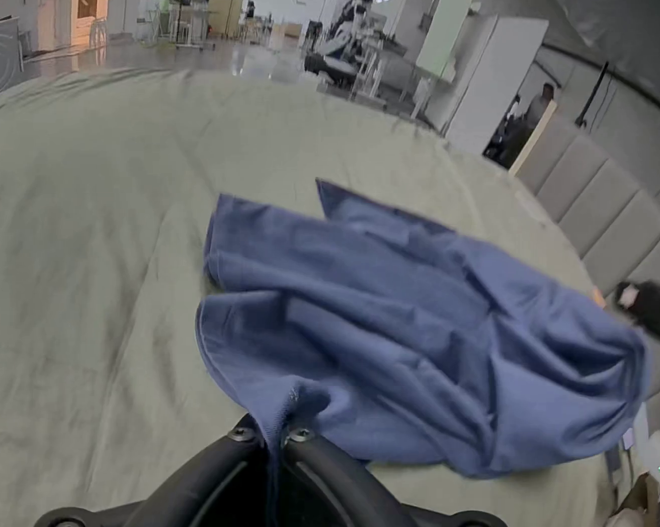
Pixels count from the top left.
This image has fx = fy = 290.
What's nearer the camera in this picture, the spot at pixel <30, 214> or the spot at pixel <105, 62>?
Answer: spot at pixel <30, 214>
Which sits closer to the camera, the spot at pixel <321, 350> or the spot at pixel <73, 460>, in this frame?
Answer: spot at pixel <73, 460>
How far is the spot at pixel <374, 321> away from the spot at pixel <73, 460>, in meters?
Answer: 0.24
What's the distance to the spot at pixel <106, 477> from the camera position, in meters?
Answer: 0.10
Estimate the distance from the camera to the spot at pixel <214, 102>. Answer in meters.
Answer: 0.52
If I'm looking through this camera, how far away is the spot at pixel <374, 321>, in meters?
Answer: 0.23
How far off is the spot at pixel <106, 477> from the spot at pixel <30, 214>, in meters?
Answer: 0.28
